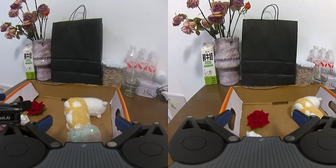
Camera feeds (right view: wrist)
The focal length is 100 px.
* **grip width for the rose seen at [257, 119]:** 5 centimetres
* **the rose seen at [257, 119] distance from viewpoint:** 23 centimetres
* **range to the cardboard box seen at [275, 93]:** 33 centimetres
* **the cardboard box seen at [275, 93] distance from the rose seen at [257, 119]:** 13 centimetres
